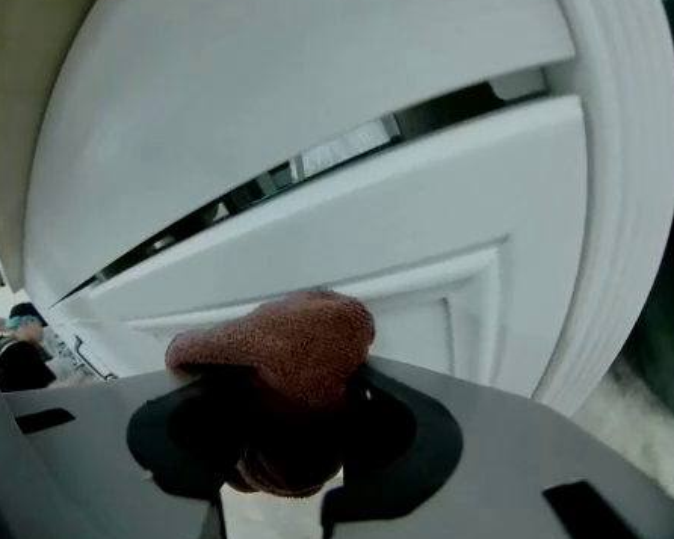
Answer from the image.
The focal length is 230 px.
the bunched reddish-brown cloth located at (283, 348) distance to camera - 8.1 centimeters
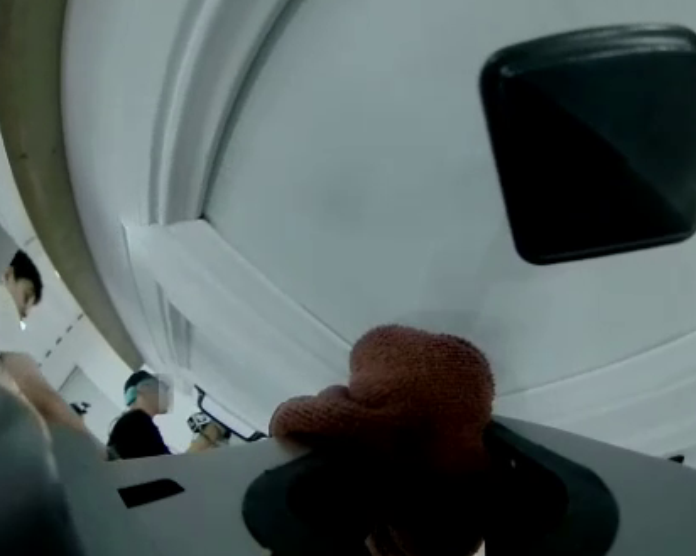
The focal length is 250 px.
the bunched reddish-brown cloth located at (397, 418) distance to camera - 7.6 centimeters
